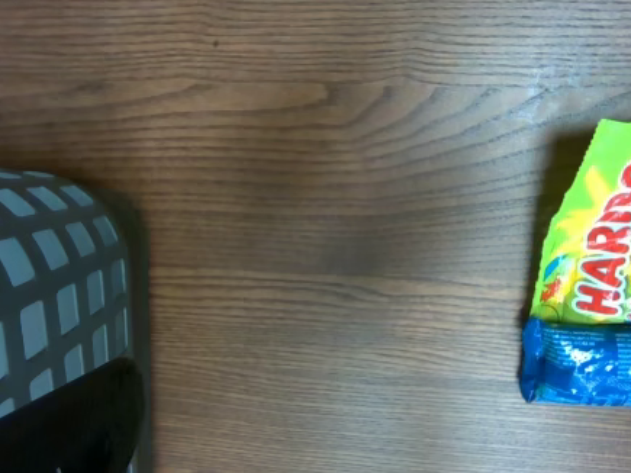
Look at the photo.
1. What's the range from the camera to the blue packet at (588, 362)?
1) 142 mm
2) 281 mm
2
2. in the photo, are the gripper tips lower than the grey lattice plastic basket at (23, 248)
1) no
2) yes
2
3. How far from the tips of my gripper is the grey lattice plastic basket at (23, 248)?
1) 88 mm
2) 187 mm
2
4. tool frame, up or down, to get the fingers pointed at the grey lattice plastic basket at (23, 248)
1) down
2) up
1
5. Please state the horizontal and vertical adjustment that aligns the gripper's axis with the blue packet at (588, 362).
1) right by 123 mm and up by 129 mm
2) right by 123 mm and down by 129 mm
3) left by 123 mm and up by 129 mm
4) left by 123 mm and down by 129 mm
2
